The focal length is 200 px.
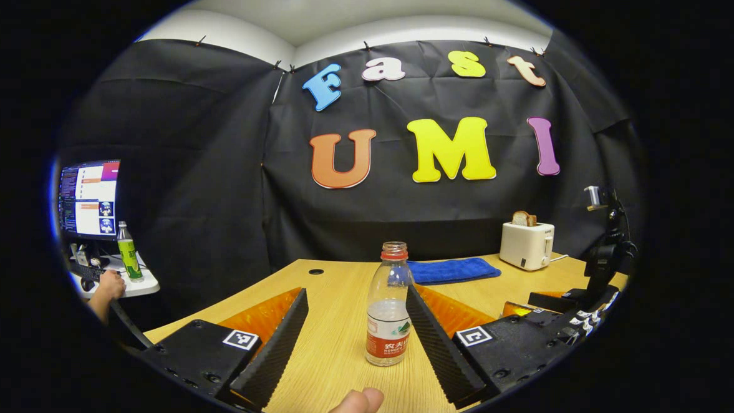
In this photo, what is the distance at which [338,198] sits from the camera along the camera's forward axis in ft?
2.460

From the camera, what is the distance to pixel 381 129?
2.471ft

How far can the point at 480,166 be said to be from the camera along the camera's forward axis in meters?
0.666

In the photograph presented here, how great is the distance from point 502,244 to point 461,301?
0.376 meters

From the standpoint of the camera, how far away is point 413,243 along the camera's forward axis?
705mm

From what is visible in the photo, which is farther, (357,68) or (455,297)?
(357,68)

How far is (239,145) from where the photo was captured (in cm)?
68.4

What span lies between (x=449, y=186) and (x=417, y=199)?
13.7cm

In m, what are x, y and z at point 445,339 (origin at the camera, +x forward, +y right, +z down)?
(0.070, 0.038, 0.071)

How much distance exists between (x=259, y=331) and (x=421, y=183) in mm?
703

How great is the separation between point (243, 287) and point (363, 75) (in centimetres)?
123.4

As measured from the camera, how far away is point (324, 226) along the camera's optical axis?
0.758m

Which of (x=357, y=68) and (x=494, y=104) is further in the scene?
(x=357, y=68)

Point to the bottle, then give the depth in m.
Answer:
[388, 305], 0.173 m

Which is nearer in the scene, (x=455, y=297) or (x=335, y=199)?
(x=455, y=297)

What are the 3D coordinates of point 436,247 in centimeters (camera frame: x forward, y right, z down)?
(69.6, 25.8, 17.2)

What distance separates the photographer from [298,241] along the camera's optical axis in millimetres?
789

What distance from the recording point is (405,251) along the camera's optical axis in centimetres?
19.4
